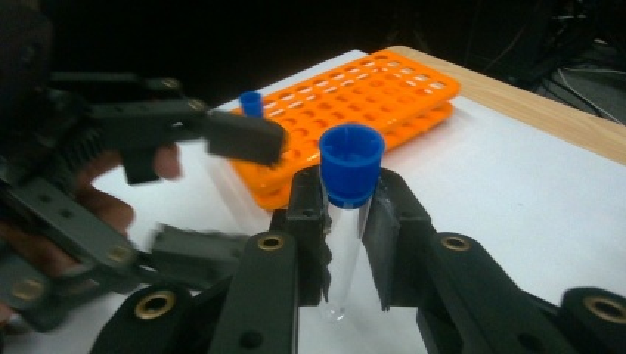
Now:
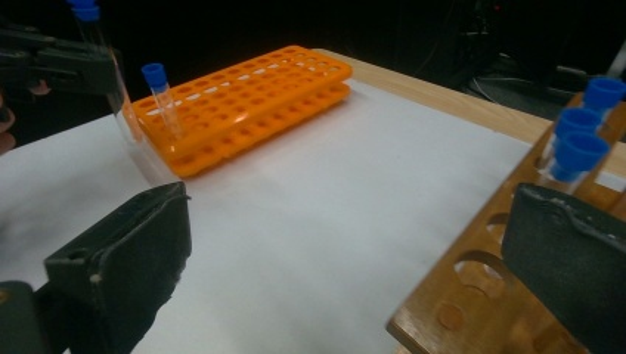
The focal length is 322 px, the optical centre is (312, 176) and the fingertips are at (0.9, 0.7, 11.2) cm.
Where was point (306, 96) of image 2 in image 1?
[408, 119]
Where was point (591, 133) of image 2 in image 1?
out of view
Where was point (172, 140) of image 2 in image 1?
[261, 174]
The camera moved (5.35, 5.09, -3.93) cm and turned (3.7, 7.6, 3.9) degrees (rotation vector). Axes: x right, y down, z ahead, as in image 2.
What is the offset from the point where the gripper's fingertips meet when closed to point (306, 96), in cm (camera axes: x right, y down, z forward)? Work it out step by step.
Match in image 1: (408, 119)
Lens distortion: small
With the camera's turn undone = (408, 119) rotated by (-3.7, -7.6, -3.9) degrees = (359, 137)
Shift in x = 359 - 306 = 53 px
Pixels from centre = 359 - 312 = 47 px
Depth = (focal length * move right - pixels from centre * move ahead) / shift = (322 * 5.35 - 47 * (-3.93)) / 53 = (1722.7 - (-184.71)) / 53 = 1907.41 / 53 = 36.0 cm
Right of the camera = (x - centre x) * depth / focal length = (306 - 312) * 36.0 / 322 = -0.7 cm
Down from the camera = (y - centre y) * depth / focal length = (96 - 176) * 36.0 / 322 = -8.9 cm
From the fingertips = (right, down, depth) - fingertips = (-0.7, -8.9, 36.0) - (0.9, 0.7, 11.2) = (-1.6, -9.6, 24.8) cm
Between the fingers? no
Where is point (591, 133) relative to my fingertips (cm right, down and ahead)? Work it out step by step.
Match in image 1: out of view, so can't triangulate
Depth by eye ≈ 14.6 cm
Right of the camera ≈ 12.8 cm
Down from the camera ≈ -2.0 cm
From the fingertips = (right, down, depth) - fingertips = (12.8, -2.0, 14.6) - (0.9, 0.7, 11.2) = (11.9, -2.7, 3.4) cm
Between the fingers? no
